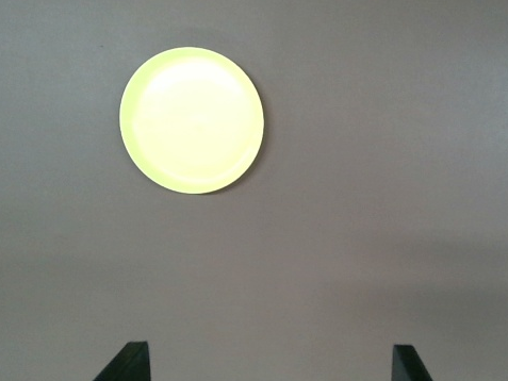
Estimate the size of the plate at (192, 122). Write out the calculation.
Physical span ~ 18.5 cm
Edges: (191, 47), (191, 193)
Apparent span = 193 - 47 = 146 px
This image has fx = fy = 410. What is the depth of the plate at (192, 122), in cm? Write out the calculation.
Distance = focal length * physical span / apparent span = 410 * 18.5 / 146 = 52.0 cm
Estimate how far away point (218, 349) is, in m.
0.59
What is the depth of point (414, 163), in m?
0.55
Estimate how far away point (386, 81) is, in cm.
53.5
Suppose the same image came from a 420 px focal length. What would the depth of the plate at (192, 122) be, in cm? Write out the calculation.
Distance = focal length * physical span / apparent span = 420 * 18.5 / 146 = 53.2 cm
